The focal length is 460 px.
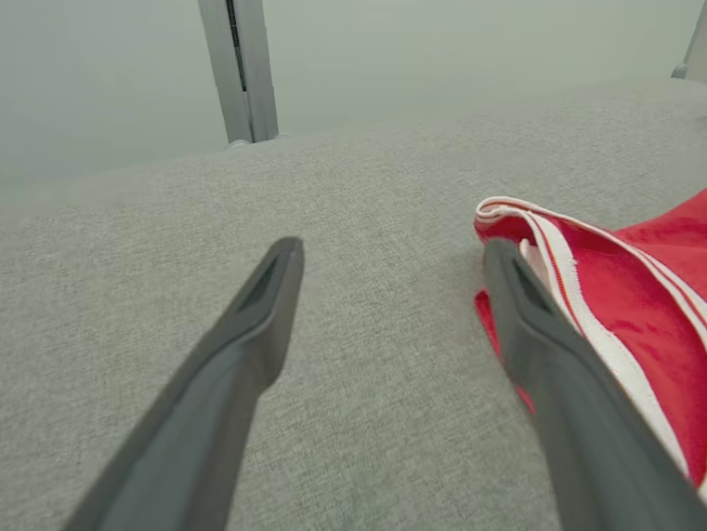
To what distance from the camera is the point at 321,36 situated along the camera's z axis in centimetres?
61.8

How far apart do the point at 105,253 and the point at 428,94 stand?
24.34 inches

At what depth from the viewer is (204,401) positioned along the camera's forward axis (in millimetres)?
70

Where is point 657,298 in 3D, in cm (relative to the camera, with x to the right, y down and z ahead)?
(13.0, 1.5, 18.6)

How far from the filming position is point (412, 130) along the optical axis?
14.92 inches

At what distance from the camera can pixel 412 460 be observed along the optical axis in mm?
165

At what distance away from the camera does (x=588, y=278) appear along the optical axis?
0.196 metres

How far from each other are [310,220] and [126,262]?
0.102 meters

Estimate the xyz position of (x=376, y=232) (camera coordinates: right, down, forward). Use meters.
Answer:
(0.014, -0.020, 0.261)

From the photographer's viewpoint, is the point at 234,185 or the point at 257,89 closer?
the point at 234,185

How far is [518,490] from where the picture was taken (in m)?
0.157

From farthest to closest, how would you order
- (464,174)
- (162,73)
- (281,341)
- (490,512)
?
(162,73) > (464,174) > (490,512) > (281,341)

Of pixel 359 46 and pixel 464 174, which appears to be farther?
pixel 359 46

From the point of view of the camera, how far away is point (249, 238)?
260 millimetres

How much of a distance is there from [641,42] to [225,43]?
82.8cm

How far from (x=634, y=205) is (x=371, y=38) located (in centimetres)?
50.0

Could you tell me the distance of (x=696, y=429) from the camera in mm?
155

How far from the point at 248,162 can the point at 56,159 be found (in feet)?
1.280

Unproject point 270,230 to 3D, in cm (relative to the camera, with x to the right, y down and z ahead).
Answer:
(-4.7, -2.1, 26.6)

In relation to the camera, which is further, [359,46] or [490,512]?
[359,46]

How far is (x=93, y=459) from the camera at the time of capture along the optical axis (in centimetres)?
16.9

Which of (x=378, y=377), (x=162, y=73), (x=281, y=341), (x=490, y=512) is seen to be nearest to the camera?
(x=281, y=341)
